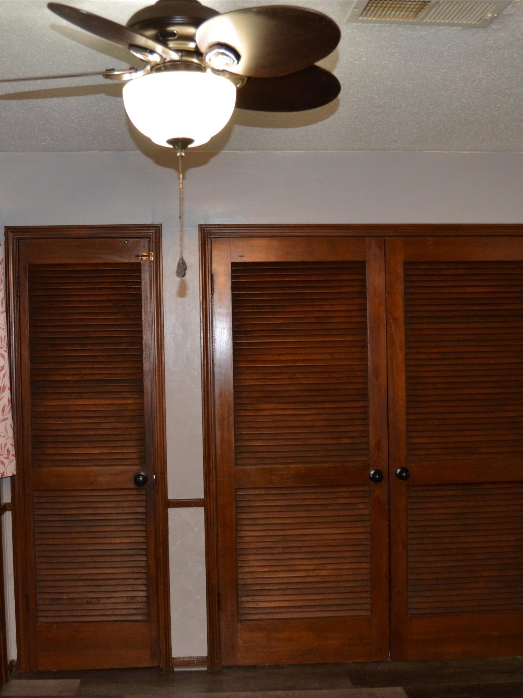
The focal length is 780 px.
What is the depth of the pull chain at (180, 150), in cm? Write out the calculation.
Endpoints: (182, 137), (176, 276)
Physical span ≈ 32.9 cm
Span in pixels = √((182 − 176)² + (276 − 137)²) = 139 px
Depth = focal length × physical span / span in pixels = 780 × 32.9 / 139 = 184.6 cm
